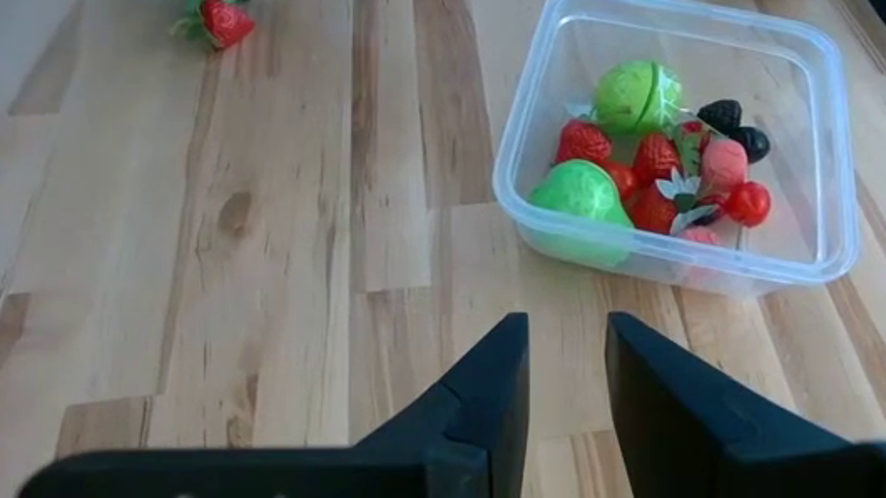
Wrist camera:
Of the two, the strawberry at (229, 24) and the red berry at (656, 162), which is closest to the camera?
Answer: It's the red berry.
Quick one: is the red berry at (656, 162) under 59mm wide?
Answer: Yes.
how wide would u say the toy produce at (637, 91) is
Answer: 51mm or so.
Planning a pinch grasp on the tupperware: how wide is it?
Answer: About 175mm.
